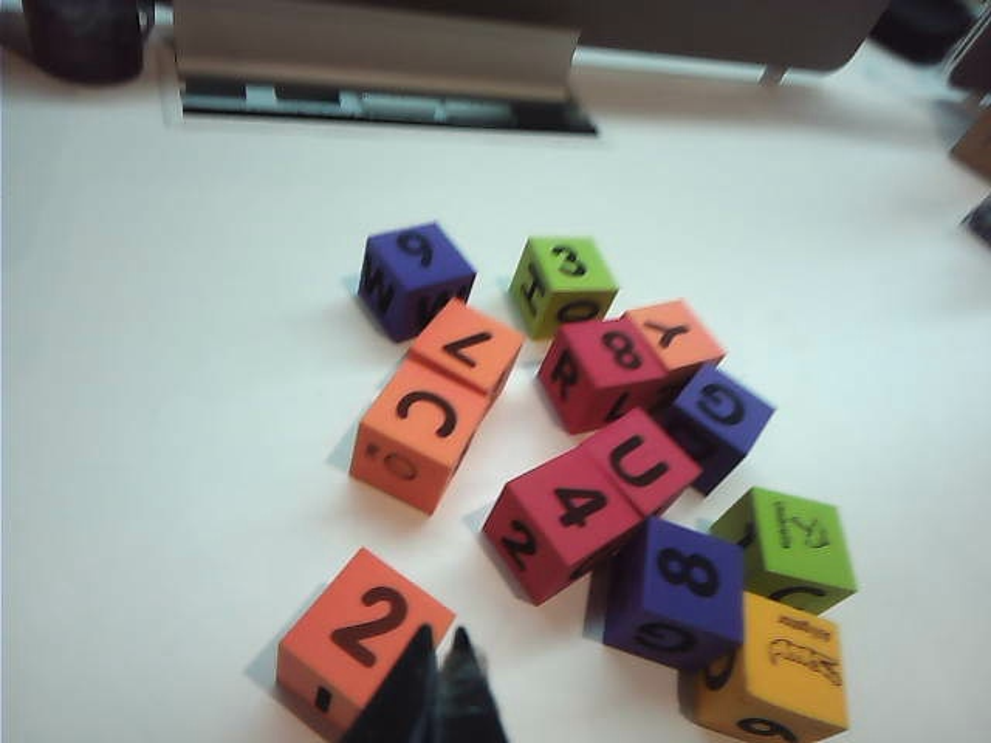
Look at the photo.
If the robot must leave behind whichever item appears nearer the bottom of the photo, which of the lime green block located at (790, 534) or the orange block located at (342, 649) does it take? the lime green block
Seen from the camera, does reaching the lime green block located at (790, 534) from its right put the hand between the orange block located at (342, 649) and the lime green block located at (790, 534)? no
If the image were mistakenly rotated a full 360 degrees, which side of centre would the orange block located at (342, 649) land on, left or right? left
